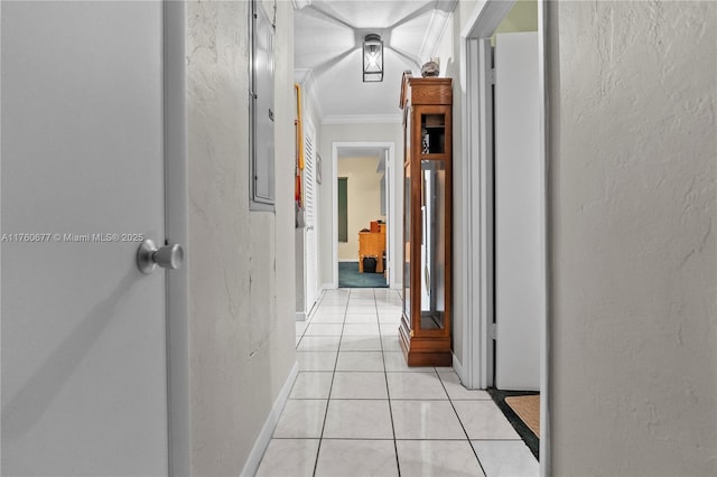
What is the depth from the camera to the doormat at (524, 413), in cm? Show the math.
Edges: (539, 394), (539, 438)
Actual span across the line of sight ≈ 21.5 cm
Span in the image = 438 − 394 = 44 px
Focal length ≈ 450 px
Depth = focal length × actual span ÷ span in the image = 450 × 21.5 ÷ 44 = 219.9 cm
